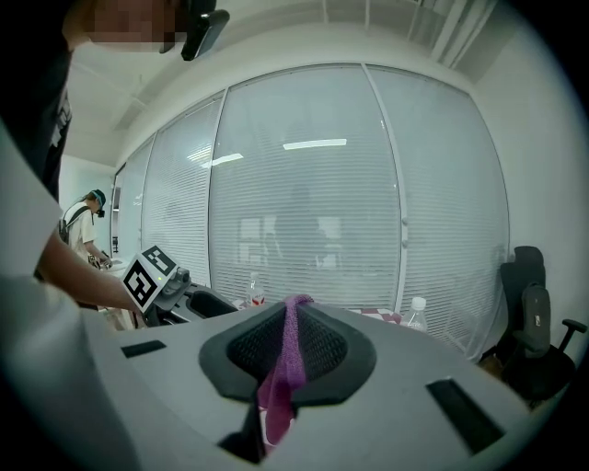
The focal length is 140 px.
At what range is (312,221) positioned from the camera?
682 millimetres

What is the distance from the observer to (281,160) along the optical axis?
0.716 meters

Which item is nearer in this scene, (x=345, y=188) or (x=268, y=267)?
(x=345, y=188)

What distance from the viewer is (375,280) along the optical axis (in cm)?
60.5

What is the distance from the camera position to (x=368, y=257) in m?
0.618

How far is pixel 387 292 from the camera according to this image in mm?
587

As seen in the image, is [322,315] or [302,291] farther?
[302,291]

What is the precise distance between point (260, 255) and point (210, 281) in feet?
1.394

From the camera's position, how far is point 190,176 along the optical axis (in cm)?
87.1

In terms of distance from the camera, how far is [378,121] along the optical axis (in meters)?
0.586

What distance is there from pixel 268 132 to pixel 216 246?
780 millimetres

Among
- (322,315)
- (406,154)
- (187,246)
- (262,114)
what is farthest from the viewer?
(187,246)

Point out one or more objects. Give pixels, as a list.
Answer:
- purple cloth [282, 387]

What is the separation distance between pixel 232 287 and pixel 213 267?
189mm

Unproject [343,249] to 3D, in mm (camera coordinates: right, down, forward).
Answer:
(253, 82, 647)

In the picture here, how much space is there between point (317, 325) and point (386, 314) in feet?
2.278

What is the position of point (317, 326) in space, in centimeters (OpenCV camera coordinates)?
(1.6, 5.7, 7.5)

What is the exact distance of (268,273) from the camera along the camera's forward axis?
0.735m
